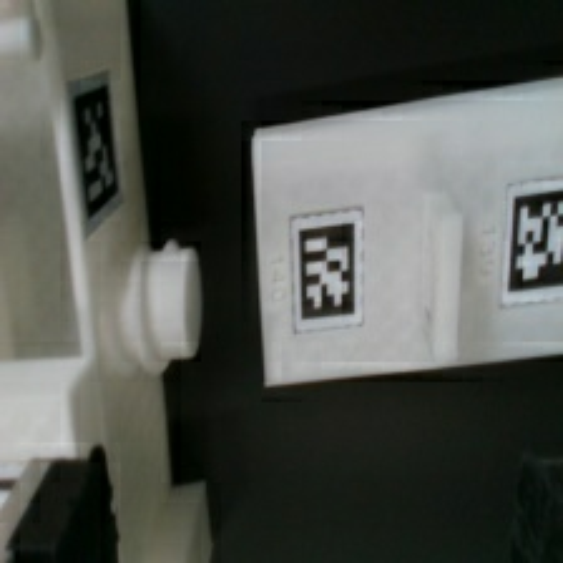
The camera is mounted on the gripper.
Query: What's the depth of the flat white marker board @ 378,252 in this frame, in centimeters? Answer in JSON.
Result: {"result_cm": 14.4}
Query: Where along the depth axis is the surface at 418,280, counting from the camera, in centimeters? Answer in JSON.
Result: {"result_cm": 14.5}
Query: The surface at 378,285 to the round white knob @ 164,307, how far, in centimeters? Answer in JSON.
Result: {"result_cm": 7.5}
